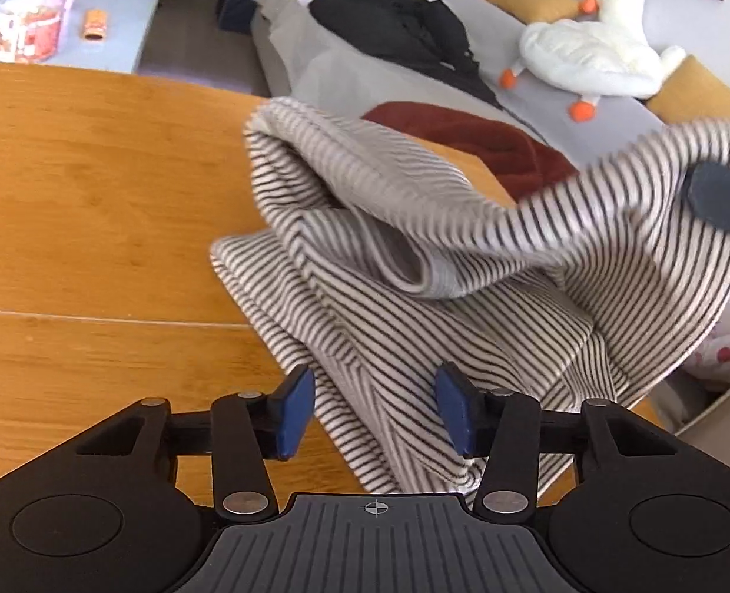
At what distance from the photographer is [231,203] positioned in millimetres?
266

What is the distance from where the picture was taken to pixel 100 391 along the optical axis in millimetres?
154

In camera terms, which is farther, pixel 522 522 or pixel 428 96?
pixel 428 96

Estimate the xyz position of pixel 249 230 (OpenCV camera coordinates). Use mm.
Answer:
(-69, -39, 258)

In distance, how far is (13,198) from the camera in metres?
0.184

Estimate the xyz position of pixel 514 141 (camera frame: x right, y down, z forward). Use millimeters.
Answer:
(245, -251, 661)

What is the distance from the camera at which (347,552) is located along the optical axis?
5.2cm

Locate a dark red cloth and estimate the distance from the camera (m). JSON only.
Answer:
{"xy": [480, 139], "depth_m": 0.662}

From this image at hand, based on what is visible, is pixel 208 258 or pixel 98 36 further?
pixel 98 36

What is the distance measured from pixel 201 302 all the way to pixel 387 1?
123.1cm

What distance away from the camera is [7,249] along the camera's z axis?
6.53 inches

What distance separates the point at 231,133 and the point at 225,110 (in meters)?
0.039

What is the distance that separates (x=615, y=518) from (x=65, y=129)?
0.340 m

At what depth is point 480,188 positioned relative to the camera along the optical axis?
468 millimetres

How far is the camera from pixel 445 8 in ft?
3.408

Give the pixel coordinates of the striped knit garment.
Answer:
(432, 257)

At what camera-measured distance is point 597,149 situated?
3.358ft

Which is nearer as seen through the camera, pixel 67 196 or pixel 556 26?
pixel 67 196

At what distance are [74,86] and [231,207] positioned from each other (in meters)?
0.190
